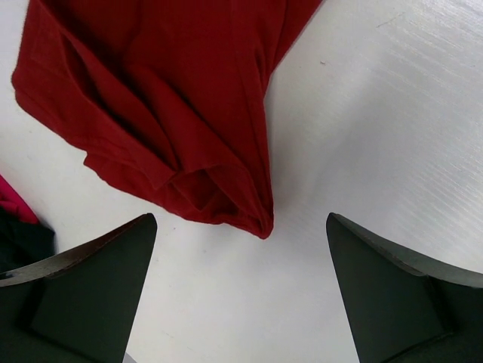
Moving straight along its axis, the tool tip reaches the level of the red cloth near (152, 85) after 3.0 inches.
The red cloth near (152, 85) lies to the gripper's left.
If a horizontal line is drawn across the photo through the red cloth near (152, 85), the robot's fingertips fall below it.
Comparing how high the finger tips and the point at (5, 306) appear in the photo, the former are higher.
